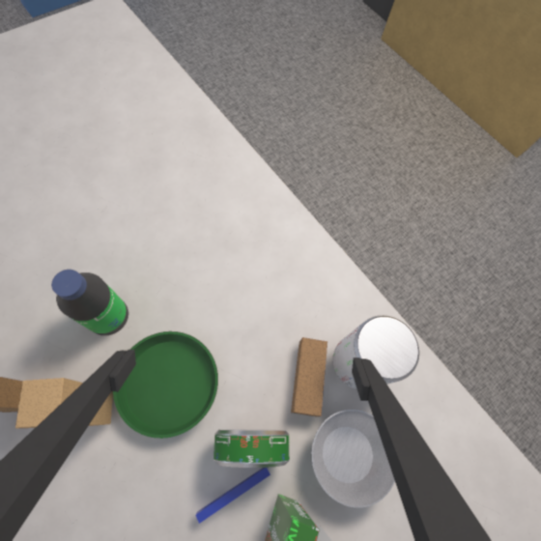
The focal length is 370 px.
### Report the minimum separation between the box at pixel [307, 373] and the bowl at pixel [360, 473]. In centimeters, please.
0.7 centimeters

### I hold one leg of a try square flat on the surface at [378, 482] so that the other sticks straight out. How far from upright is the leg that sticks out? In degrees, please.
57°

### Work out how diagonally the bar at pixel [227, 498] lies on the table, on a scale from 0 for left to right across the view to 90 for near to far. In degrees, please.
31°

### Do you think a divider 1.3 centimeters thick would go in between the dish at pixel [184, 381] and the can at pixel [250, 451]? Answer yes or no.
yes

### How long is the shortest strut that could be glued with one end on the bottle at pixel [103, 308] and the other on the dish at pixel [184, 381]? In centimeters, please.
3.6 centimeters

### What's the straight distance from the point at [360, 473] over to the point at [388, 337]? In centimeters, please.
17.7 centimeters

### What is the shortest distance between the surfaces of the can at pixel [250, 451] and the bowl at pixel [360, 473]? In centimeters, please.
2.6 centimeters

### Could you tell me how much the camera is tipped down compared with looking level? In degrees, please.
68°

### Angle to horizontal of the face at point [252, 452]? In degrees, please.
0°

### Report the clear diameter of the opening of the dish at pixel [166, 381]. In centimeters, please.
12.0 centimeters

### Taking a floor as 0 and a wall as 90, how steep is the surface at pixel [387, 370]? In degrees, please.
0°

